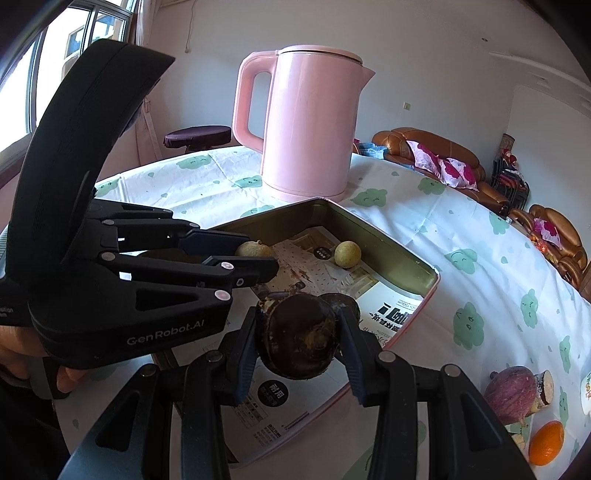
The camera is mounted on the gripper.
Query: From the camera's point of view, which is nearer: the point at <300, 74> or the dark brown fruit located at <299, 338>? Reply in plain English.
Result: The dark brown fruit located at <299, 338> is nearer.
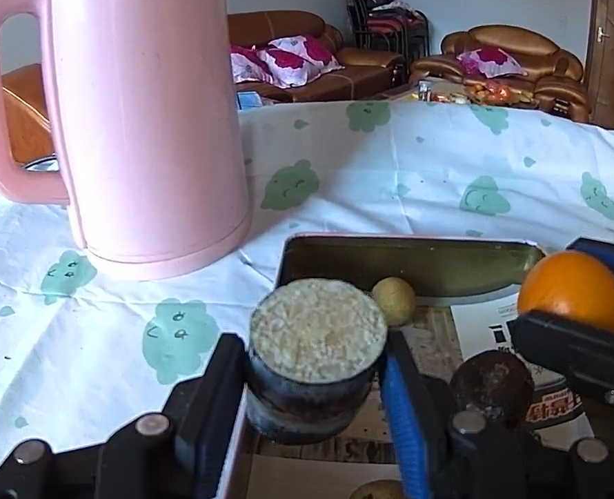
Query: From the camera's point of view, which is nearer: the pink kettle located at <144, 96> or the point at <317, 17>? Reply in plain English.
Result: The pink kettle located at <144, 96> is nearer.
